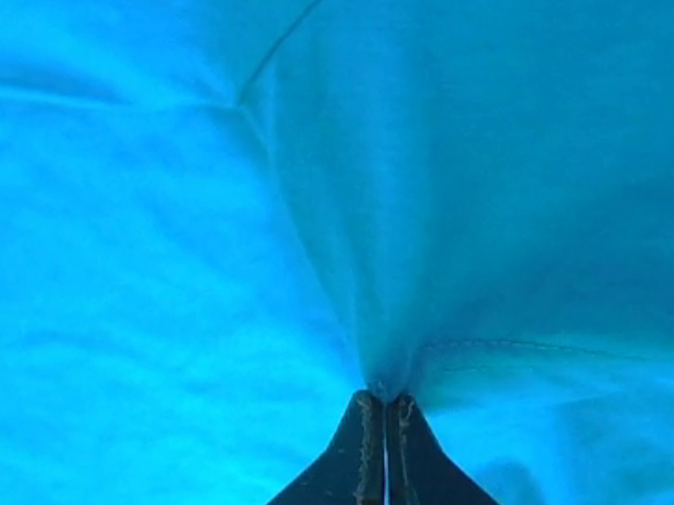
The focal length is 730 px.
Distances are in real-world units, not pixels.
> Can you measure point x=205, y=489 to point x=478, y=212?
13.2 cm
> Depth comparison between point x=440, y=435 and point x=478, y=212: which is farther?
Point x=440, y=435
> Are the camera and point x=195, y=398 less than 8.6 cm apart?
No
